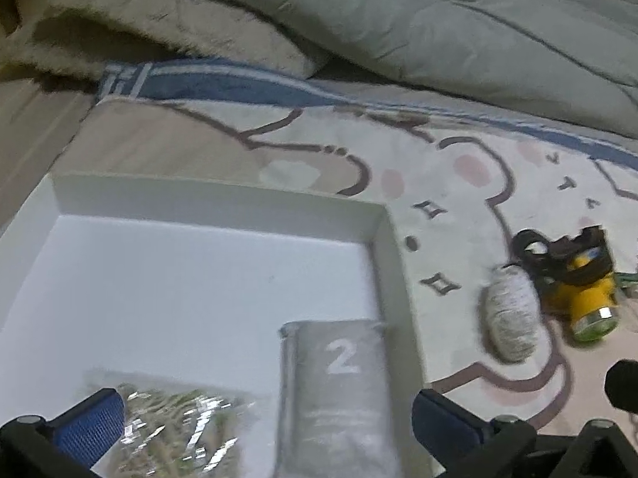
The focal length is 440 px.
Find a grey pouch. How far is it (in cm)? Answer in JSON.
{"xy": [338, 459], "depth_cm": 25.6}
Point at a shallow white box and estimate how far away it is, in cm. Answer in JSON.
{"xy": [175, 279], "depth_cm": 36.2}
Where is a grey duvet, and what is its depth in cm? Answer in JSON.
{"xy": [544, 41], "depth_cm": 58.2}
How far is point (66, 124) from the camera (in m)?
0.546
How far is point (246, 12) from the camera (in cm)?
55.8
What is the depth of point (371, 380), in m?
0.291
